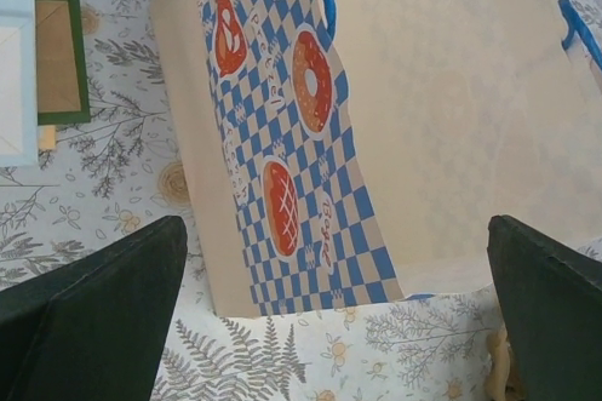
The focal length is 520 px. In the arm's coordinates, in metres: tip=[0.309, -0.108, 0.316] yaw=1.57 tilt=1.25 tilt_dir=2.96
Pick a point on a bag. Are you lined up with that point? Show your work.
Bag: at (412, 75)
Where the gripper would land, going straight down: (156, 287)
Error right in the picture: about 0.150 m
Error up in the picture: about 0.157 m
Picture right, in the arm's axes = (cos(yaw), sin(yaw)) = (cos(1.57), sin(1.57)) = (0.001, 1.000)
Picture up, in the arm's axes = (-sin(yaw), cos(yaw)) = (-1.000, 0.001)
Move = error right * picture right + error up * picture up = 0.150 * (0.001, 1.000) + 0.157 * (-1.000, 0.001) = (-0.157, 0.150) m
Goal = tip + move = (0.309, -0.108) + (-0.157, 0.150) = (0.152, 0.042) m
Length of the move = sqrt((-0.157)^2 + 0.150^2) = 0.217 m
Lined up (within 0.02 m)? 0.217 >= 0.02, so no
